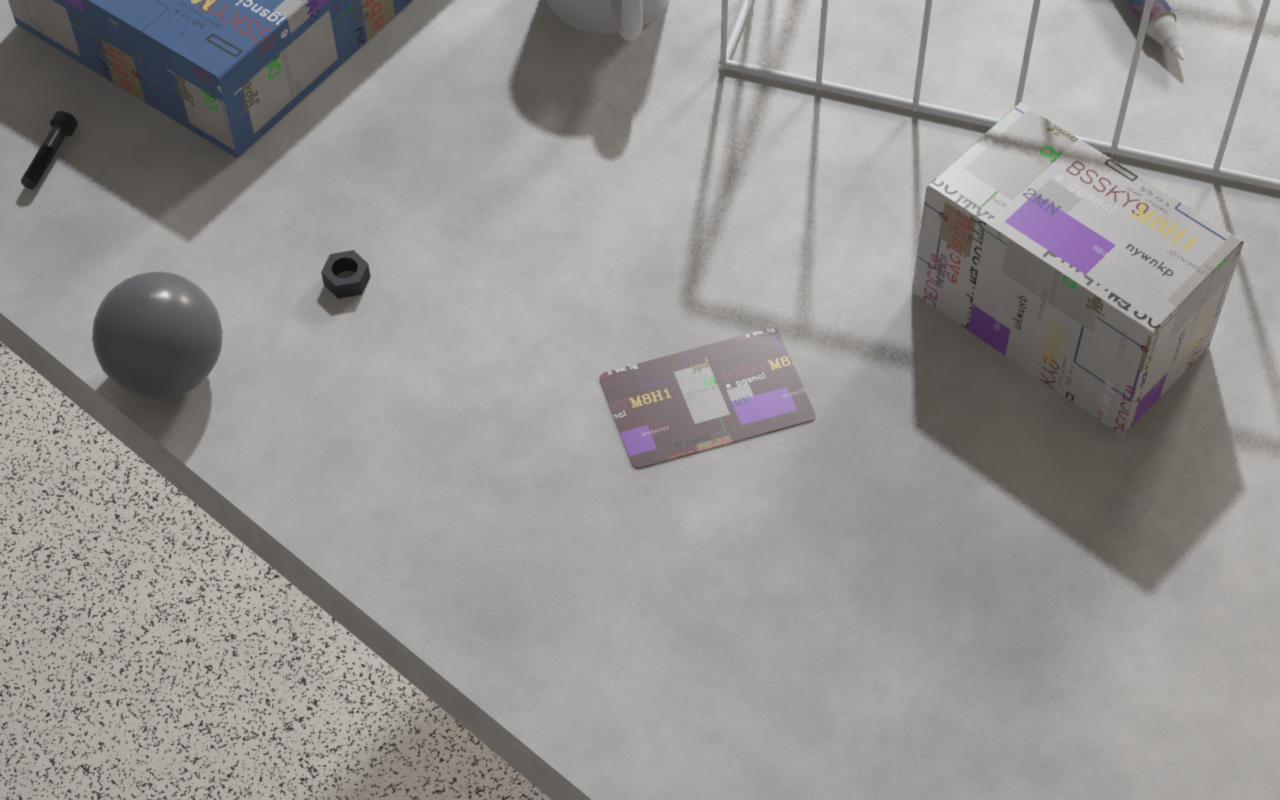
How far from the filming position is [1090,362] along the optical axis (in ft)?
3.204

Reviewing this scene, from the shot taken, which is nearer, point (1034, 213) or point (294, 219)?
point (1034, 213)

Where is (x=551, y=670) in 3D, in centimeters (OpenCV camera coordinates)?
(-3.7, 11.2, 93.3)

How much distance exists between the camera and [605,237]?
41.89 inches

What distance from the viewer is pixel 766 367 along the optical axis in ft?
3.342

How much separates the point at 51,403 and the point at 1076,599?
1.409 meters

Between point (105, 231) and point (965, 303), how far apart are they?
0.407 meters

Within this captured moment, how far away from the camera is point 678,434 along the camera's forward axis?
99.8cm

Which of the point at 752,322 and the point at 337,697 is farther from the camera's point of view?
the point at 337,697

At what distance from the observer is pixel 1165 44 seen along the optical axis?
1.118m

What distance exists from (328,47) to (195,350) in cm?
20.5

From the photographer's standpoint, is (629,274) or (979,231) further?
(629,274)

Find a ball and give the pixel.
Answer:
[157, 335]

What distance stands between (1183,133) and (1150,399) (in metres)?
0.170

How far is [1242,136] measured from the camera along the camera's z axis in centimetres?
109.5

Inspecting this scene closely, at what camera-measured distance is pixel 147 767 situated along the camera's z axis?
1923mm

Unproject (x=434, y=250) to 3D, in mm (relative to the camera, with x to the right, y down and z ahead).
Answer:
(-97, -71, 1061)

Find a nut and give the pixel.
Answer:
[342, 265]

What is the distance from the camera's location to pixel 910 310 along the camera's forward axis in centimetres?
103.7
